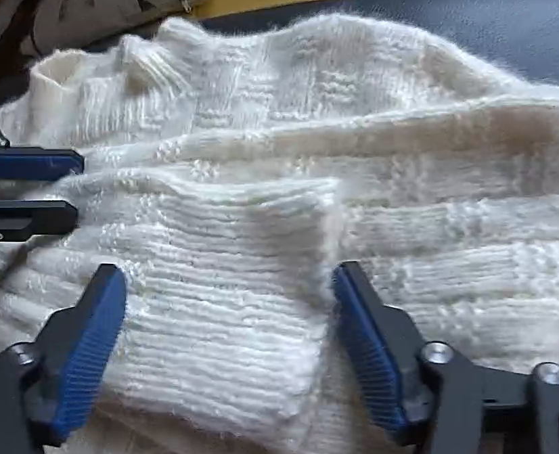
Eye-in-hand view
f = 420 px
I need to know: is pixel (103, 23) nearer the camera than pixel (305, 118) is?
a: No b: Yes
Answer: a: No
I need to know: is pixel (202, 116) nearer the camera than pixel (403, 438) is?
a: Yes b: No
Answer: b: No
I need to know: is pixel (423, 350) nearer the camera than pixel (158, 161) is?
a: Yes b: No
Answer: a: Yes
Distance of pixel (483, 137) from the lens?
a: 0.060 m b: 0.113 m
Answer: b: 0.113 m
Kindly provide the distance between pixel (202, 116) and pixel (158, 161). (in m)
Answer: 0.031 m
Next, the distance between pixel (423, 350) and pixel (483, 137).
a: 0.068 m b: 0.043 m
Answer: a: 0.068 m
